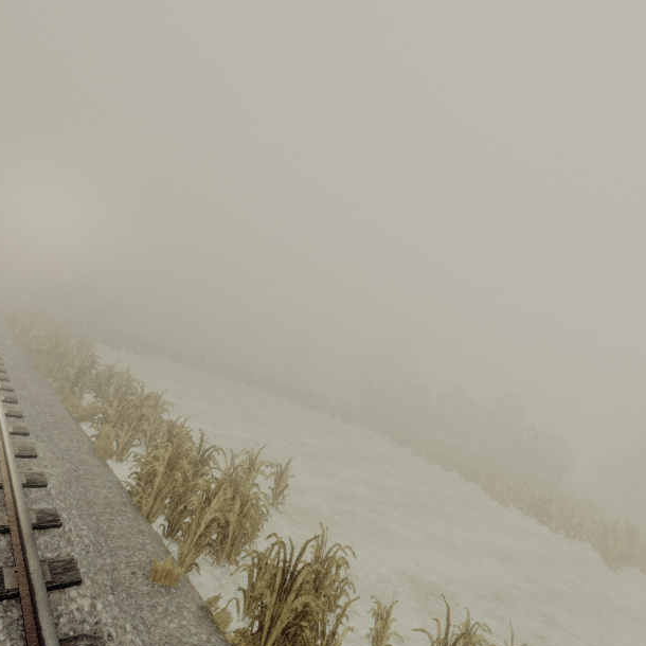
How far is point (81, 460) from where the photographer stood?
23.8 ft

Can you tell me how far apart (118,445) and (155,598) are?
6.09 meters

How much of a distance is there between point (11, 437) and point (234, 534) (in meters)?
4.97

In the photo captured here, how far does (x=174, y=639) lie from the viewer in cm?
373

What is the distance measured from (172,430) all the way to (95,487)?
2734mm

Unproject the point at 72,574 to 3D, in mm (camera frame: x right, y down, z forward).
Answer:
(-2854, 2882, 3906)

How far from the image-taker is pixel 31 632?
10.1 feet

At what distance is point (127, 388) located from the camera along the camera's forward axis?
517 inches

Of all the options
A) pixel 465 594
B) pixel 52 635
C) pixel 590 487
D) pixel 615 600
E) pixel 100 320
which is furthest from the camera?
pixel 100 320

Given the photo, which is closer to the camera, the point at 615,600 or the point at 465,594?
the point at 465,594

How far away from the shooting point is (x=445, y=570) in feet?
31.3

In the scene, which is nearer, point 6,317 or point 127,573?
point 127,573

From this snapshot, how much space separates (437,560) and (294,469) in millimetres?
6825

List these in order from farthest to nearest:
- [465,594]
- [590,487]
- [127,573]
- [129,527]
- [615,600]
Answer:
[590,487] > [615,600] > [465,594] > [129,527] > [127,573]

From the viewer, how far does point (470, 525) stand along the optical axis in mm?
14174

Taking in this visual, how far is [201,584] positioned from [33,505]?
10.1ft

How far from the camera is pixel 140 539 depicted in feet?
17.4

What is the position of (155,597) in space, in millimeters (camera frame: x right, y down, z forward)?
(-2064, 3399, 4208)

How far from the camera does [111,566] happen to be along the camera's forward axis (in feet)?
14.5

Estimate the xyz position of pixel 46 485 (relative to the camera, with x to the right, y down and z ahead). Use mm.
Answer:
(-4485, 2653, 5551)

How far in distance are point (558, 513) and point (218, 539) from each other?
1684cm
